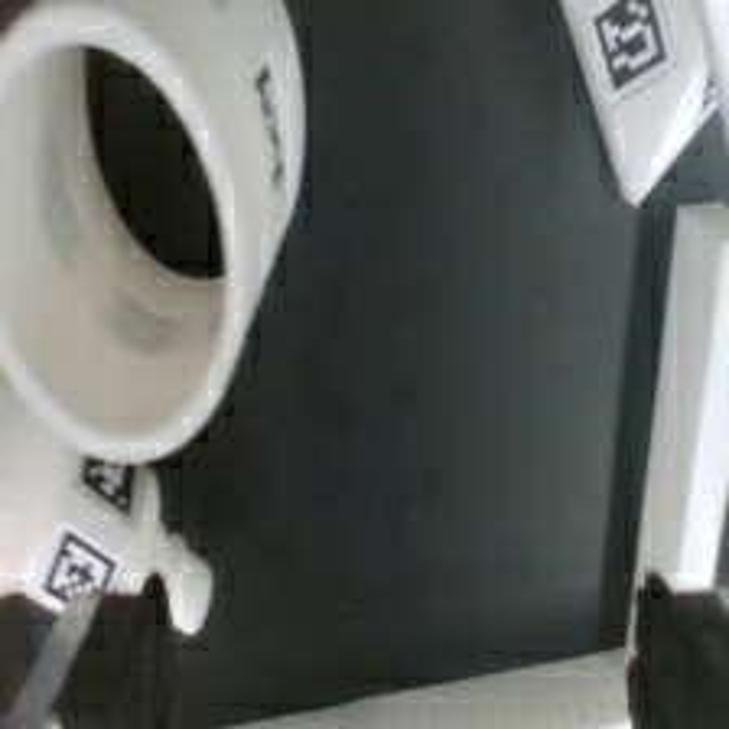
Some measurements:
Prompt: How far away does pixel column 519, row 541 sit from the point where this was shot?
Response: 0.277 meters.

Prompt: Pixel column 105, row 333 is how far from the camera?
Response: 0.159 meters.

Prompt: How far apart are pixel column 434, row 154 and pixel column 519, row 541 in real space, point to point?
Response: 0.130 meters.

Prompt: camera to pixel column 616, row 349 distance pls
Response: 0.255 meters.

Prompt: Distance from camera: which is greater, pixel column 545, row 89 or pixel column 183, row 681?
Response: Pixel column 183, row 681.

Prompt: Estimate how far from the lens pixel column 499, row 649 is.
Response: 0.293 meters.

